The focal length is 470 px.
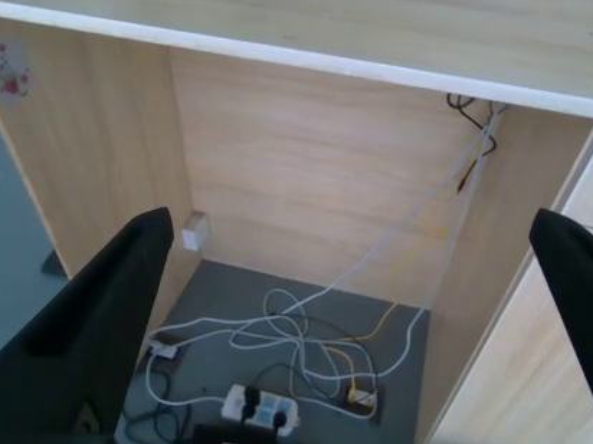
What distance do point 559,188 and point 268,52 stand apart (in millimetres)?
349

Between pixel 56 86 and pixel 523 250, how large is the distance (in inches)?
27.79

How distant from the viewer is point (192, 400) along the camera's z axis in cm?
117.4

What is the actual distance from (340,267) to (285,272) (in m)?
0.175

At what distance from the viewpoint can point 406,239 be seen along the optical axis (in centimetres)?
118.1

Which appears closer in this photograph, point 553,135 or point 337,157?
point 553,135

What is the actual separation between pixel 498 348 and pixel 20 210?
4.857 feet

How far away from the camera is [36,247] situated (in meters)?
1.463

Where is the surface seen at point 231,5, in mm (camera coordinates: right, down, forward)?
(-72, -245, 544)

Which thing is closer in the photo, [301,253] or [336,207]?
[336,207]

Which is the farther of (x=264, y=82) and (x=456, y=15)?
(x=264, y=82)

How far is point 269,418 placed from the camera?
43.45 inches

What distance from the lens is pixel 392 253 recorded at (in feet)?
4.015

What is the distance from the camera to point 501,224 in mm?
725

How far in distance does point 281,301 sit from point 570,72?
3.374ft

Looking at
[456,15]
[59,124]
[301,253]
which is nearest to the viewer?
[456,15]

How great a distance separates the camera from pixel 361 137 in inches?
40.08

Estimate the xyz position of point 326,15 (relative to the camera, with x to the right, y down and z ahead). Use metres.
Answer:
(0.035, -0.233, 0.536)

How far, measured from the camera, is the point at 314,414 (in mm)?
1136

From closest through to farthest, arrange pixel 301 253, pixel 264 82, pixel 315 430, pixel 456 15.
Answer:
pixel 456 15
pixel 264 82
pixel 315 430
pixel 301 253

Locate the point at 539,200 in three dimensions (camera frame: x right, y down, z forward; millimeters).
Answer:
(307, -27, 576)

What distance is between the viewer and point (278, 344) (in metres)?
1.266

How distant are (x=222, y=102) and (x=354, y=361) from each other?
28.58 inches
